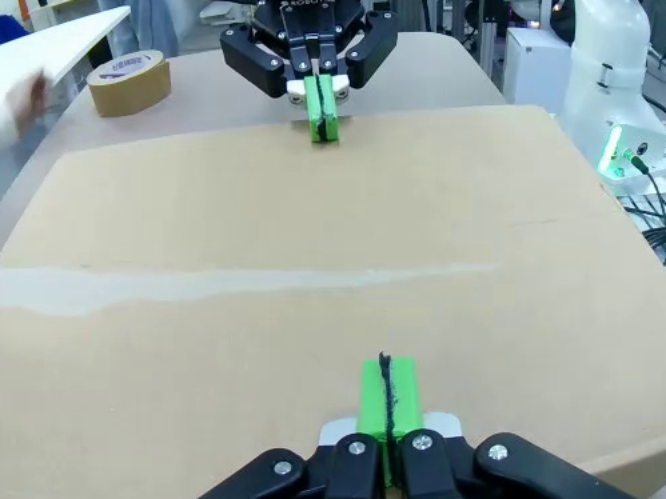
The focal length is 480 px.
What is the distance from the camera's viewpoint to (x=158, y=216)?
9.05 inches

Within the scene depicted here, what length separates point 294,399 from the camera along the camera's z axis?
15.3cm

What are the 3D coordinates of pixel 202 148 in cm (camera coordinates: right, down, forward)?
(-8.2, -6.3, 29.2)

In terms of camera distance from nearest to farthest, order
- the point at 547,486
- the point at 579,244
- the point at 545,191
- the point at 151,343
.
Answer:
the point at 547,486 → the point at 151,343 → the point at 579,244 → the point at 545,191

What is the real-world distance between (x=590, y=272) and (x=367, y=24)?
0.743ft

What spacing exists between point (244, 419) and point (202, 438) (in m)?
0.015

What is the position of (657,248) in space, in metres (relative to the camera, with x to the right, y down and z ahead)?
(0.419, 0.000, 0.530)

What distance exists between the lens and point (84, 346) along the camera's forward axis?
173 millimetres

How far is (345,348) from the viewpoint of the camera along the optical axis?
167 mm

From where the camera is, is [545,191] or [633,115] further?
[633,115]

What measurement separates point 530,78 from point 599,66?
1.321m

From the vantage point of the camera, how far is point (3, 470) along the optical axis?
0.134 metres

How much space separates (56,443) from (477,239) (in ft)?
0.608

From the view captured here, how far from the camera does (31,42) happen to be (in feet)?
3.522

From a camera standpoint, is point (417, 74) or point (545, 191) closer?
point (545, 191)

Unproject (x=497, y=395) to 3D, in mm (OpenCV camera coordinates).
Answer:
(54, 48, 148)

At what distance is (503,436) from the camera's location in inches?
3.80

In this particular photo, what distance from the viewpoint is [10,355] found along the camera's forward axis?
0.170 meters

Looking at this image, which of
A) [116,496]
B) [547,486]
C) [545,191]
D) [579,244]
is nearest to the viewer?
[547,486]

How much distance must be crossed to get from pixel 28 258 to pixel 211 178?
0.356ft

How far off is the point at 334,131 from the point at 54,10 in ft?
13.122

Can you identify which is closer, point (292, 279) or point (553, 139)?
point (292, 279)

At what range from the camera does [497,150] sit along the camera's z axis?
26.1 cm
